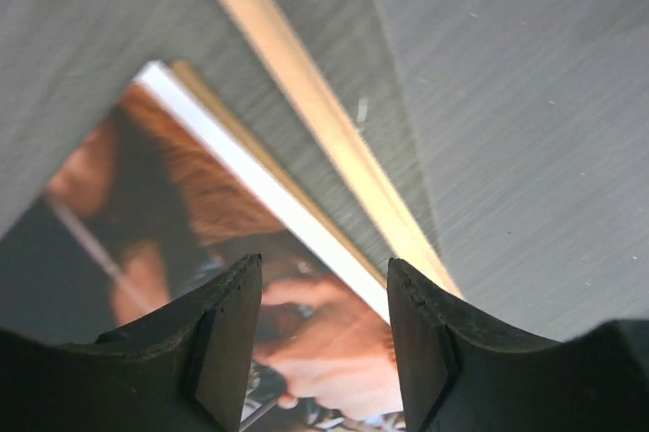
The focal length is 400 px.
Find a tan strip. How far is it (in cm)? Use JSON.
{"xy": [311, 107], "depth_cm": 24.0}
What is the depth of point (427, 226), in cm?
26.9
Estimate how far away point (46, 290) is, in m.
0.297
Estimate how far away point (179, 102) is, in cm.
23.9
